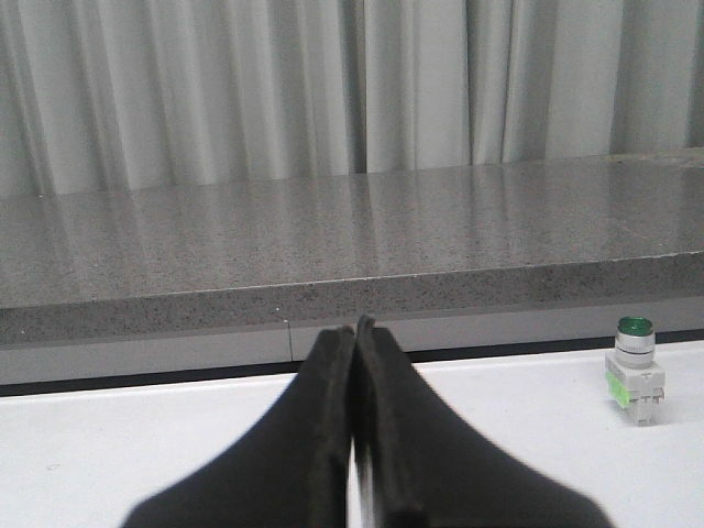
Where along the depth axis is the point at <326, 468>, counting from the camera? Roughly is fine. 7 cm
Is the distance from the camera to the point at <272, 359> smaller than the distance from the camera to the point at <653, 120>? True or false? true
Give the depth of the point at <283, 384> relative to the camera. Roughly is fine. 53 cm
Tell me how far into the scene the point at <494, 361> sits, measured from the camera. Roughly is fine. 53 cm
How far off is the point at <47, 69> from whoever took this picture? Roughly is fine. 105 cm
